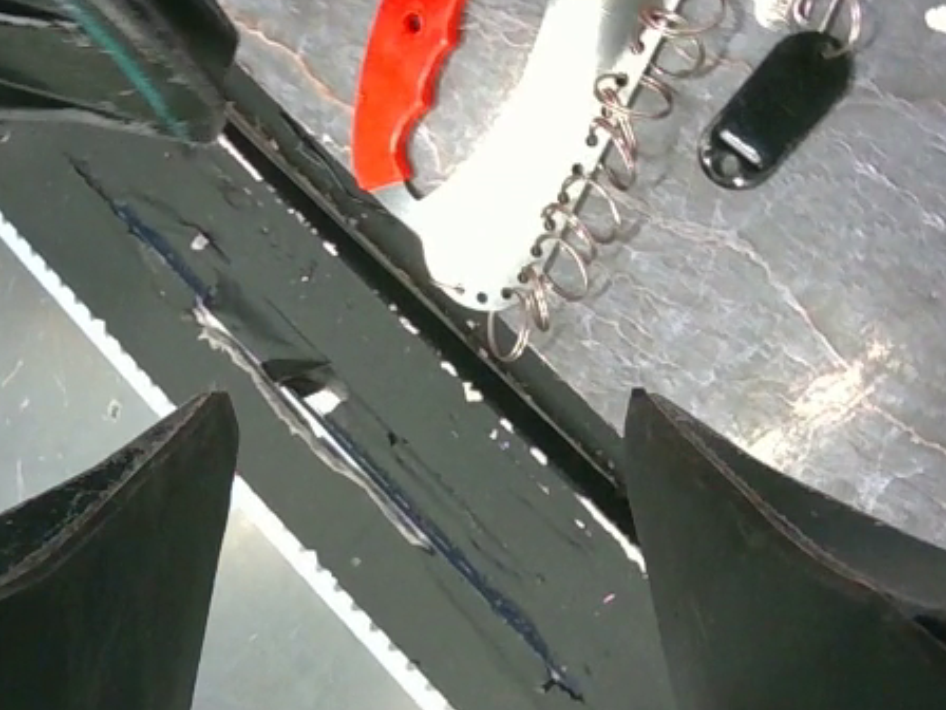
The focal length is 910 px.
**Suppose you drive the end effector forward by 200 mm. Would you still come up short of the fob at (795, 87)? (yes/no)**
no

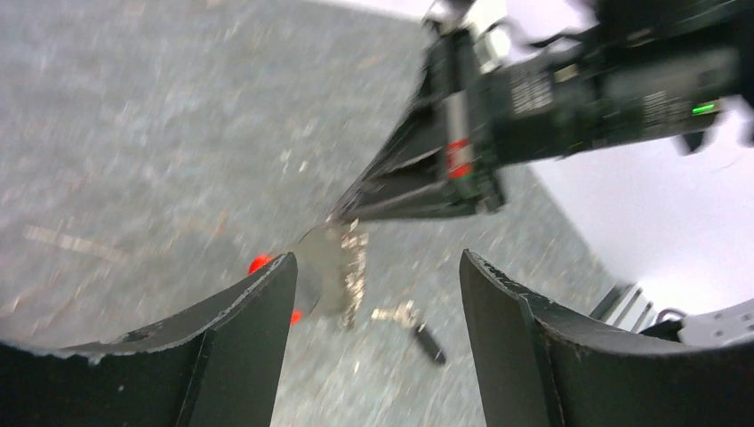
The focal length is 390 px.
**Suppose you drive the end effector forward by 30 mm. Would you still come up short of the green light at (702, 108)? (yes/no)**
yes

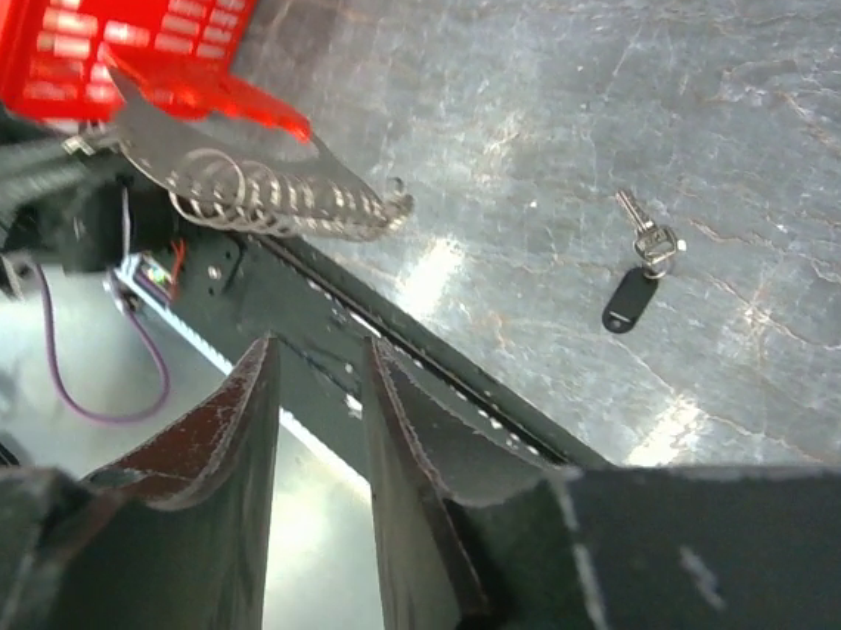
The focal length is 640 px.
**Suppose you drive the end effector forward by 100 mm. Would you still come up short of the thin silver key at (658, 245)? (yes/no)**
yes

